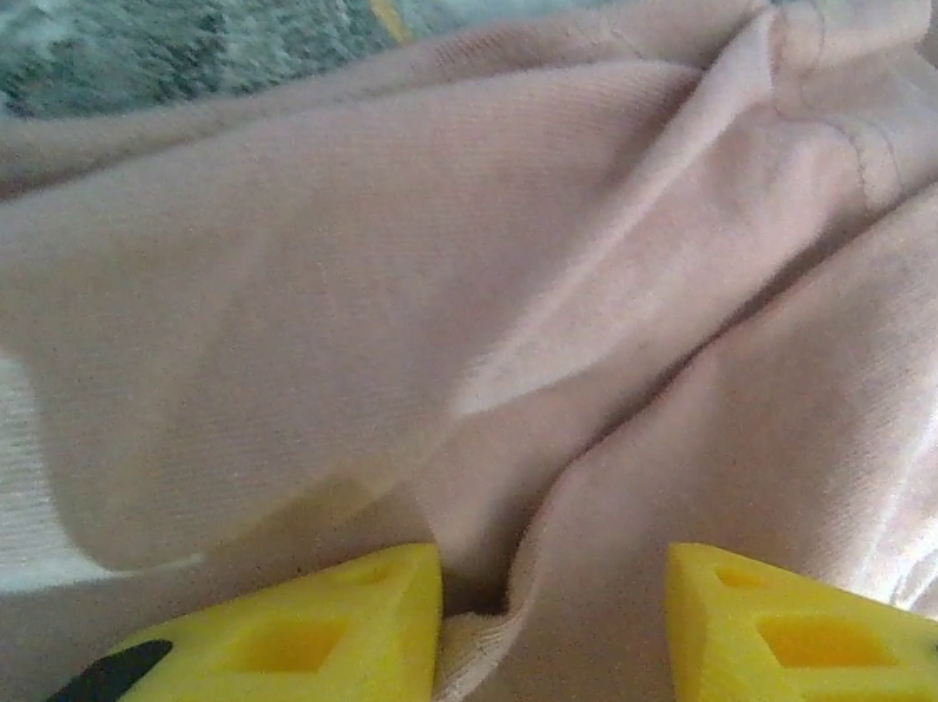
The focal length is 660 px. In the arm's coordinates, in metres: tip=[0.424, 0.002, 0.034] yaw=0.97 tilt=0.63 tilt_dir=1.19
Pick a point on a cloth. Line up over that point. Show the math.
Cloth: at (555, 298)
Spot straight below the gripper: (520, 550)
Offset right in the picture: about 0.006 m
Offset up in the picture: about 0.039 m
Picture right, in the arm's axes = (cos(yaw), sin(yaw)) = (cos(0.97), sin(0.97)) = (0.565, 0.825)
Picture up, in the arm's axes = (-sin(yaw), cos(yaw)) = (-0.825, 0.565)
Move = offset right * picture right + offset up * picture up = 0.006 * (0.565, 0.825) + 0.039 * (-0.825, 0.565) = (-0.029, 0.027) m
Goal = tip + move = (0.424, 0.002) + (-0.029, 0.027) = (0.395, 0.029) m
Distance to move = sqrt((-0.029)^2 + 0.027^2) = 0.040 m
Lined up to begin with (within 0.02 m)? 0.040 >= 0.02, so no
